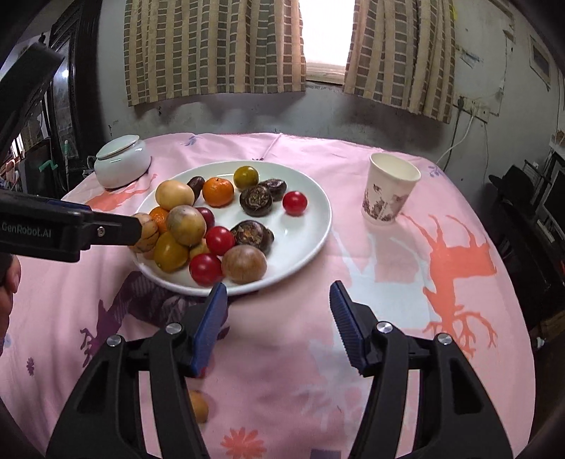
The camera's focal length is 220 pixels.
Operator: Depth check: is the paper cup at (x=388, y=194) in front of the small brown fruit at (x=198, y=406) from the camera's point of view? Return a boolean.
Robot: false
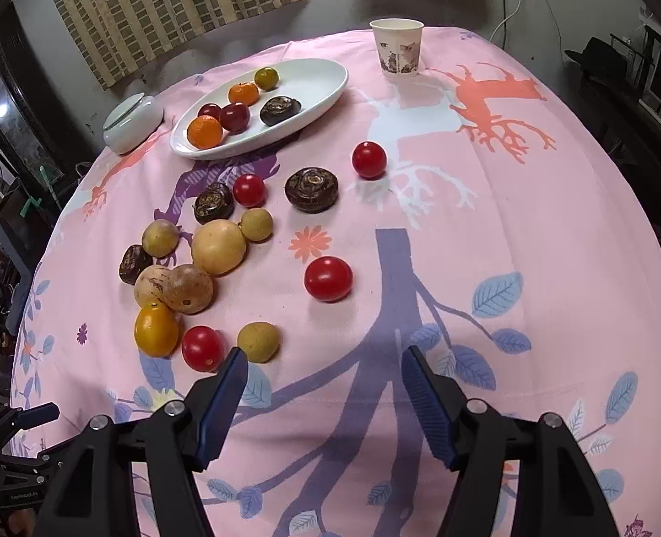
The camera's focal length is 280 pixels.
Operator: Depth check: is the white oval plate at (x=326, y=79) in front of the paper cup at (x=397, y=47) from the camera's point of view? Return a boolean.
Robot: false
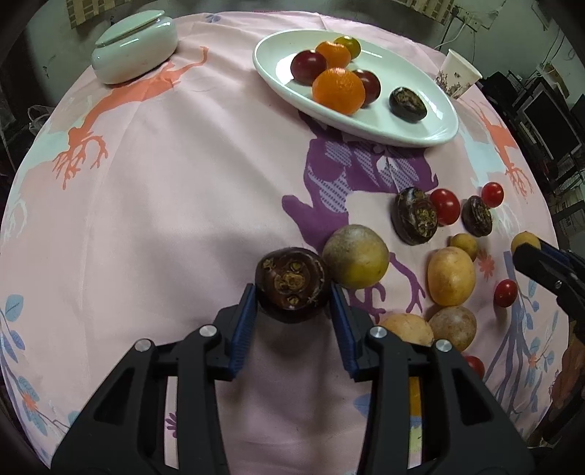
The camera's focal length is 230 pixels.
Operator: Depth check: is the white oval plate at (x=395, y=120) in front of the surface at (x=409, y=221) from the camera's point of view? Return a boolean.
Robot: false
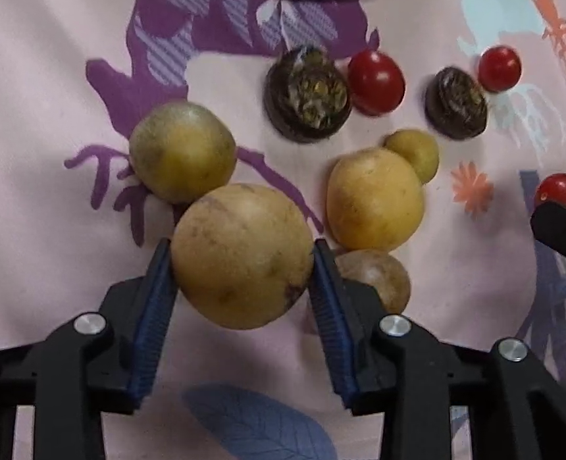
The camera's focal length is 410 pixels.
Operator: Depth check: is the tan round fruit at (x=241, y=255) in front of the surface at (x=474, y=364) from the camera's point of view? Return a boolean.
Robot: false
